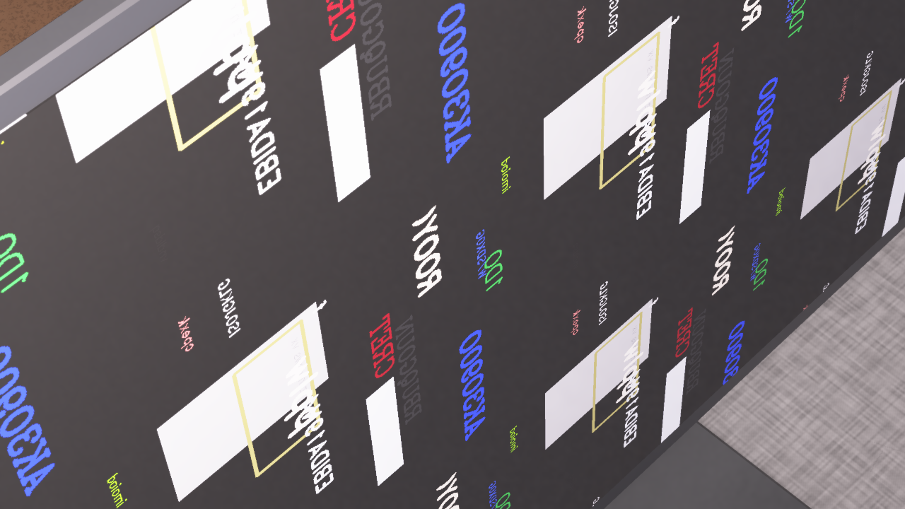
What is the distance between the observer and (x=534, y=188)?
0.54 m

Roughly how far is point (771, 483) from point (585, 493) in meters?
0.14

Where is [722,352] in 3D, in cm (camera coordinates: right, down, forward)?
(9.9, 3.6, 72.2)

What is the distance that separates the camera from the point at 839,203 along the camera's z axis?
0.72m

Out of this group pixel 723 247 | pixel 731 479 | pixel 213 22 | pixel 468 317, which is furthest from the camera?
pixel 731 479

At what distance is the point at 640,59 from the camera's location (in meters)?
0.54

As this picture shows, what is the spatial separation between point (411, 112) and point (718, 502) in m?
0.38

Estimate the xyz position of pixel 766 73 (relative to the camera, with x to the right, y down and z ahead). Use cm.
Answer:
(9.7, -5.6, 60.6)

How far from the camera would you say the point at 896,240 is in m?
0.89

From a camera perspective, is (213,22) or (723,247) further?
(723,247)

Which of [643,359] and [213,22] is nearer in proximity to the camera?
[213,22]

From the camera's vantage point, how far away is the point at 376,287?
50.2 cm

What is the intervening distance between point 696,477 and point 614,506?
0.04 meters

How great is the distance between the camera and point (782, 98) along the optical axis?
2.056ft

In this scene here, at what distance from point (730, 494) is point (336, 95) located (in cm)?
41.4

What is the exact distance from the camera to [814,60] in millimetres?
628

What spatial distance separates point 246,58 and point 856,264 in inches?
16.85

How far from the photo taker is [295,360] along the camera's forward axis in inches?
19.40

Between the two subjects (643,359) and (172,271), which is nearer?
(172,271)

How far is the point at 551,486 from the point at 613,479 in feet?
0.16

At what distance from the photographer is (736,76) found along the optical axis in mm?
591

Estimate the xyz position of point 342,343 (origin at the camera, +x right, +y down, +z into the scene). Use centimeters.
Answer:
(-2.8, 2.3, 50.6)

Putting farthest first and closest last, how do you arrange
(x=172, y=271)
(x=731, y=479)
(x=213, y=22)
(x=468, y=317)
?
1. (x=731, y=479)
2. (x=468, y=317)
3. (x=172, y=271)
4. (x=213, y=22)
